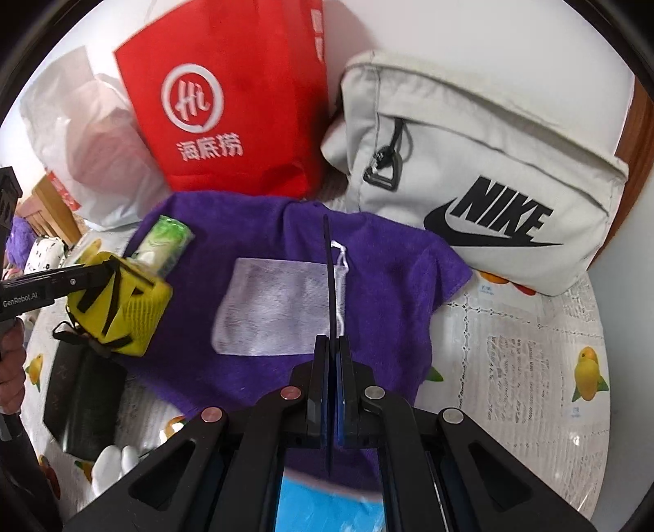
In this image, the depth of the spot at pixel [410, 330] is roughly 17.7 centimetres.
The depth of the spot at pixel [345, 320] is 19.8 centimetres.
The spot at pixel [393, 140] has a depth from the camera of 18.6 centimetres.
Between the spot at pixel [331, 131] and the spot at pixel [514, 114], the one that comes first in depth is the spot at pixel [514, 114].
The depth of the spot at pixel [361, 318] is 20.1 centimetres.
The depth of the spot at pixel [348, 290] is 21.4 centimetres.
